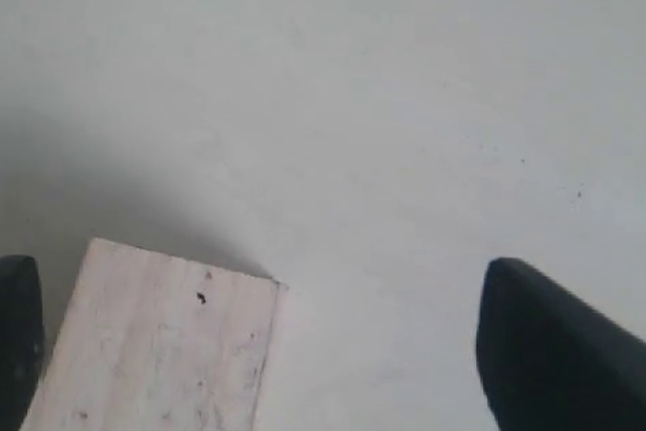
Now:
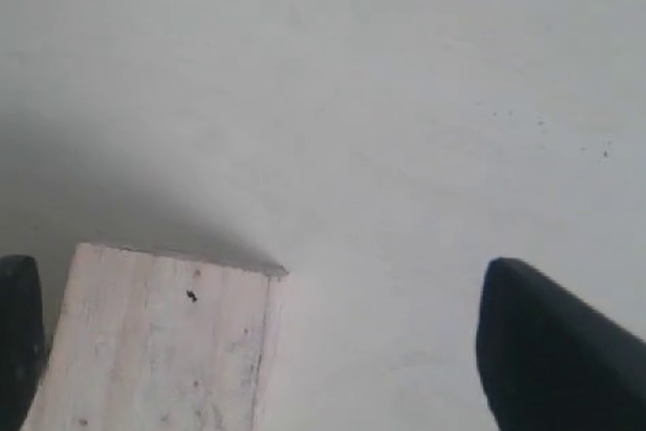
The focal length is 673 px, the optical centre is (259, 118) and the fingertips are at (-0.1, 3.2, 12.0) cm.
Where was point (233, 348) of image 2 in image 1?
[238, 351]
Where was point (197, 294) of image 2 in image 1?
[207, 297]
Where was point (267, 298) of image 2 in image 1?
[275, 305]
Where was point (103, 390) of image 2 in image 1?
[106, 385]
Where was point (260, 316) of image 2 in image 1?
[267, 322]
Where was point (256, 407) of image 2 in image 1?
[256, 410]
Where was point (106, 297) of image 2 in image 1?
[116, 293]
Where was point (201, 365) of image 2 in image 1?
[206, 366]
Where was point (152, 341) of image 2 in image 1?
[159, 340]
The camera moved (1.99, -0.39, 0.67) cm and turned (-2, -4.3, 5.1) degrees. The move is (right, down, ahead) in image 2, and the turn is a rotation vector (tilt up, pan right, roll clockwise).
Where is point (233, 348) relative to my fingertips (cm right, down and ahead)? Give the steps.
Same point in image 1: (238, 351)
Lens distortion: small
With the camera's turn undone = (238, 351) rotated by (2, 4.3, -5.1) degrees = (308, 324)
Disparity in x = 308 - 233 = 75 px
Pixels from centre = 308 - 259 = 49 px
Depth = (focal length * move right - pixels from centre * move ahead) / disparity = (673 * 1.99 - 49 * 0.67) / 75 = (1339.27 - 32.83) / 75 = 1306.44 / 75 = 17.4 cm
Right of the camera = (x - centre x) * depth / focal length = (233 - 259) * 17.4 / 673 = -0.7 cm
Down from the camera = (y - centre y) * depth / focal length = (348 - 118) * 17.4 / 673 = 5.9 cm
Offset = (right, down, depth) - fingertips = (-0.7, 5.9, 17.4) - (-0.1, 3.2, 12.0) = (-0.6, 2.7, 5.4) cm
Between the fingers? no
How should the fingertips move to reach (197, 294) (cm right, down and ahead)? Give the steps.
Same point in image 1: (207, 297)
Lens distortion: small
With the camera's turn undone = (207, 297) rotated by (2, 4.3, -5.1) degrees = (273, 273)
Disparity in x = 273 - 197 = 76 px
Pixels from centre = 273 - 259 = 14 px
Depth = (focal length * move right - pixels from centre * move ahead) / disparity = (673 * 1.99 - 14 * 0.67) / 76 = (1339.27 - 9.38) / 76 = 1329.89 / 76 = 17.5 cm
Right of the camera = (x - centre x) * depth / focal length = (197 - 259) * 17.5 / 673 = -1.6 cm
Down from the camera = (y - centre y) * depth / focal length = (294 - 118) * 17.5 / 673 = 4.6 cm
Offset = (right, down, depth) - fingertips = (-1.6, 4.6, 17.5) - (-0.1, 3.2, 12.0) = (-1.5, 1.4, 5.5) cm
Between the fingers? no
